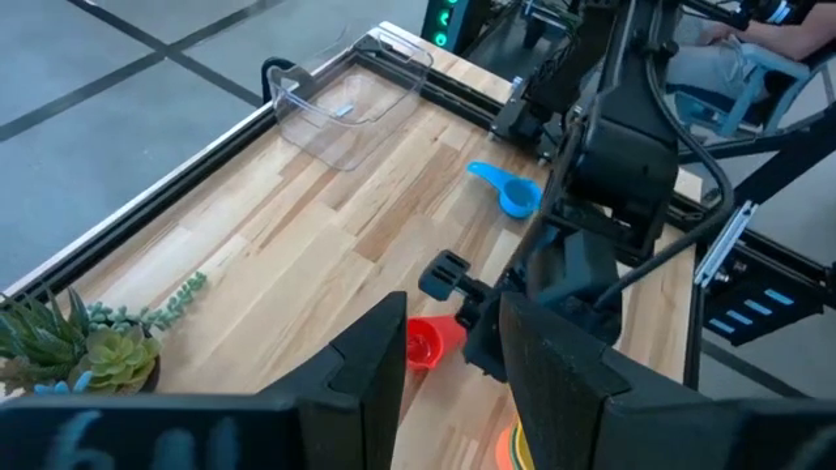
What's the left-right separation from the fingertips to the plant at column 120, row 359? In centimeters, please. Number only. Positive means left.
28.3

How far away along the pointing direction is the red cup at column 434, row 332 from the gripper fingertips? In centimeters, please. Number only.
35.2

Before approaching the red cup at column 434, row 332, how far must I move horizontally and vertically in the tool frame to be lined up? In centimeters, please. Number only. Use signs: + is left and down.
(-0.5, 23.0)

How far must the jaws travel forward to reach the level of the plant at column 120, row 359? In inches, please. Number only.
8.7

